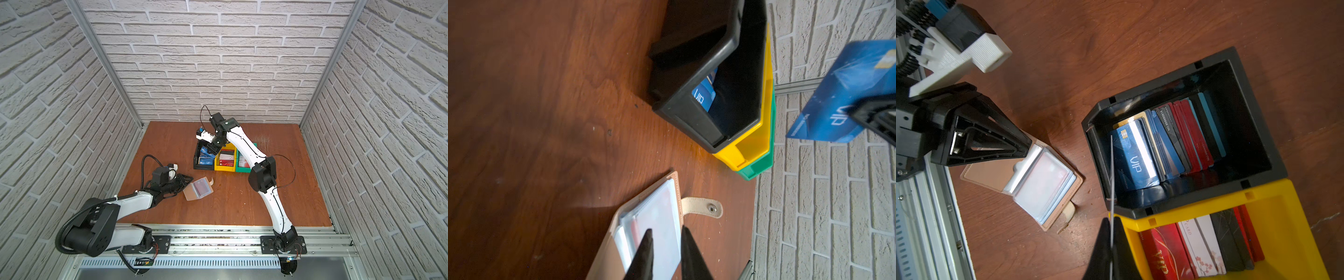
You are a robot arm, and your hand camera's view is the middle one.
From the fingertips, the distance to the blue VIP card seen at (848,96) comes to 22.6 centimetres.
